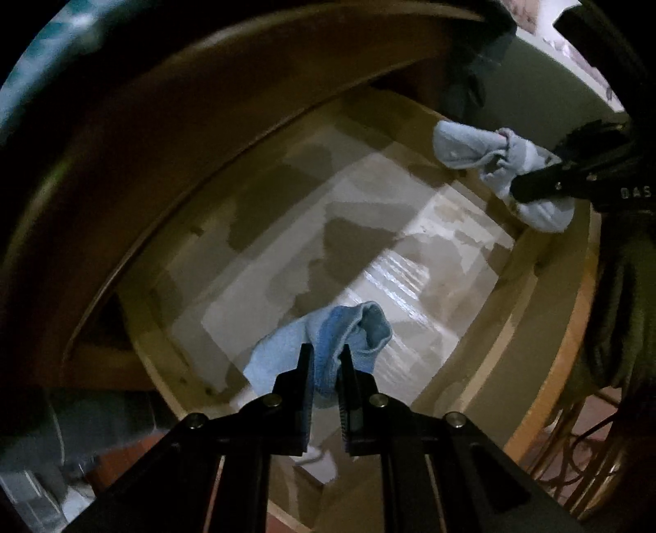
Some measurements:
Prompt: Is the point at x=251, y=486 nearer to the camera than the point at x=439, y=80, or the other way round?
Response: point at x=251, y=486

Prompt: The point at x=392, y=242 vs the point at x=285, y=466: is the first one nearer the camera?
Response: No.

Prompt: I want to know how far the point at x=251, y=486 is from the point at x=479, y=276. I need it in centimeters.
Response: 25.0

Prompt: Less than 10 cm from the camera: is that where the point at x=390, y=279 is?
Response: No.

Prompt: Where along the depth axis is the point at x=479, y=276, counting from the camera? I need it in centimeters.
Response: 21.6

Prompt: How far does the point at x=392, y=242 sit from the point at x=395, y=208? I need it in centimeters.
Response: 4.2

